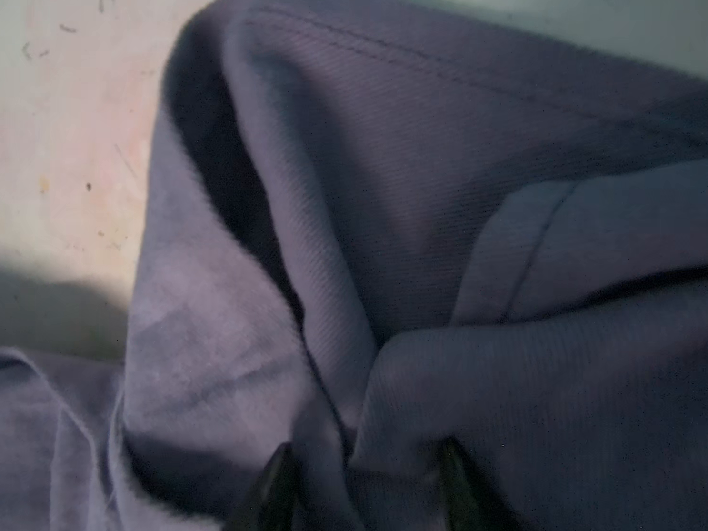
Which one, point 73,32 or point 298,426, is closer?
point 298,426

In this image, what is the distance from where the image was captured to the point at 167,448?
0.345 ft

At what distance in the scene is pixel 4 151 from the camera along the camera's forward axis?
166 millimetres

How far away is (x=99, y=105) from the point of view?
137 mm

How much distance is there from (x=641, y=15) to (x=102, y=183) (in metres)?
0.190

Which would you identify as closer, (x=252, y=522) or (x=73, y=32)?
(x=252, y=522)

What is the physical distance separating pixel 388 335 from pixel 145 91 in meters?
0.127

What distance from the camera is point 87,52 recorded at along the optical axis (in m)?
0.135

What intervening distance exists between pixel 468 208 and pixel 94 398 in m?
0.155

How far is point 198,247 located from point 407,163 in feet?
0.214

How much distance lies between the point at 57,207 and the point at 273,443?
0.506ft

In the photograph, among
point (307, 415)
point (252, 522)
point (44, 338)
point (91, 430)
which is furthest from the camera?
point (44, 338)

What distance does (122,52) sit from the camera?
0.421ft

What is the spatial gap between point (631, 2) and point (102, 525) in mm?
209

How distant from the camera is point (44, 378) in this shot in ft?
0.439

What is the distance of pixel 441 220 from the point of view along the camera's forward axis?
86 millimetres

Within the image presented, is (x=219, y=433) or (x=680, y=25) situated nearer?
(x=680, y=25)

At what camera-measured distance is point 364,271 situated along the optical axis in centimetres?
9.3

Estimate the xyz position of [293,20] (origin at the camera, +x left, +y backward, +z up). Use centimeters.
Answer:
(1.7, -9.1, 6.4)

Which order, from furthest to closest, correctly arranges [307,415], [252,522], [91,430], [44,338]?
[44,338] → [91,430] → [307,415] → [252,522]

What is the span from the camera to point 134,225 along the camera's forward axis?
14.1 centimetres

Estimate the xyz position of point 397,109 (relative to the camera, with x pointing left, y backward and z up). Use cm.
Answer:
(-1.3, -9.1, 4.1)

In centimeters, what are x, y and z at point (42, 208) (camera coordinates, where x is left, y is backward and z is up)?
(15.3, -16.3, 2.6)
